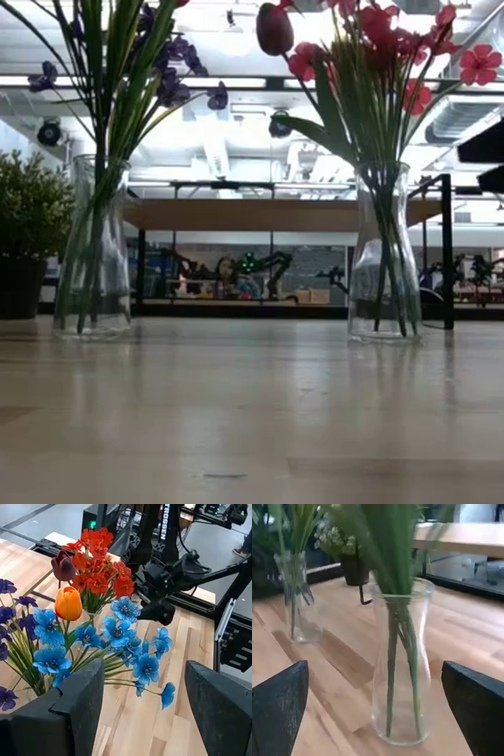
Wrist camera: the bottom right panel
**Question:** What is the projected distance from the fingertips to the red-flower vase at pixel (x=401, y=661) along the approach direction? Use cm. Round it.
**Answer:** 7 cm

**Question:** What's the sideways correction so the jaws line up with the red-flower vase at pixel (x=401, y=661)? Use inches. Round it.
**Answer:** 1 in to the right

